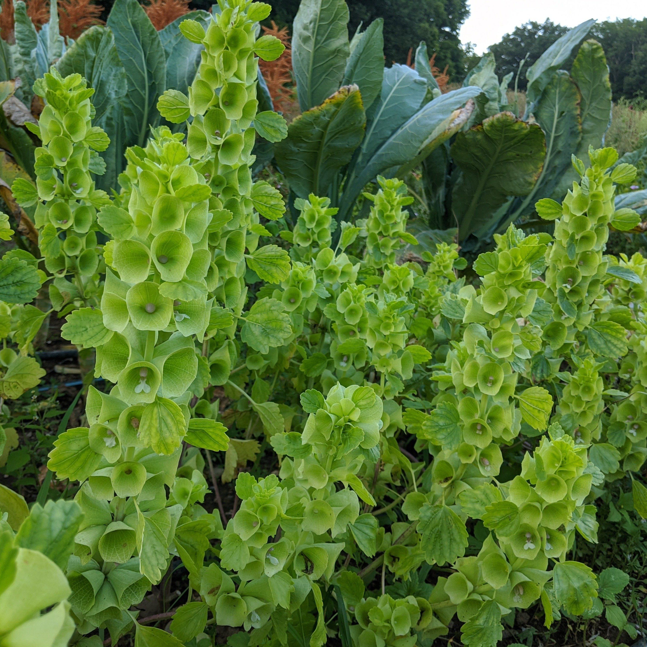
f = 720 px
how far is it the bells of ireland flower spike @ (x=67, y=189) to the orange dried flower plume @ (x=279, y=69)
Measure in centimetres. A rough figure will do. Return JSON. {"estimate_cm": 153}
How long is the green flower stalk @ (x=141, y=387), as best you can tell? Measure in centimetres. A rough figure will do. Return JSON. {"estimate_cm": 45}
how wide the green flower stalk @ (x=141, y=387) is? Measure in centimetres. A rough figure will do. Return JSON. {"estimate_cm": 10}
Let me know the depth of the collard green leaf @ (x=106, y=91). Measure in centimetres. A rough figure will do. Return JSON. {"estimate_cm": 131}
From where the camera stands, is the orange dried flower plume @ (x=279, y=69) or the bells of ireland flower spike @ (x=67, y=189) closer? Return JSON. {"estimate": "bells of ireland flower spike"}
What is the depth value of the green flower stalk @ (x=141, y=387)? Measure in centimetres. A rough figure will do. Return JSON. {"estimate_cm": 66}
